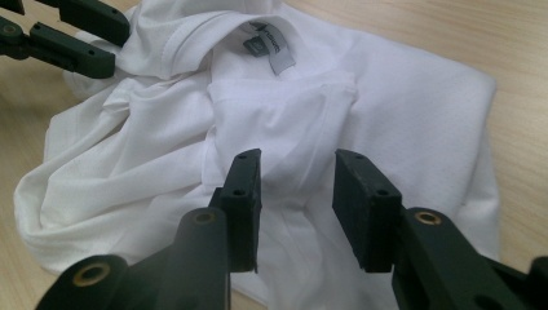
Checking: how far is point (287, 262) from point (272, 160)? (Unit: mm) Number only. 37
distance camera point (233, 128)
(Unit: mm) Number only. 118
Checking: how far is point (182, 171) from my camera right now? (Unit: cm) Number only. 13.4
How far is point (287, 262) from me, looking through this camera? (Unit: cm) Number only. 9.6
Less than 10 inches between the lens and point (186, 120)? yes
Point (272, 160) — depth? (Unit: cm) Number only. 10.6
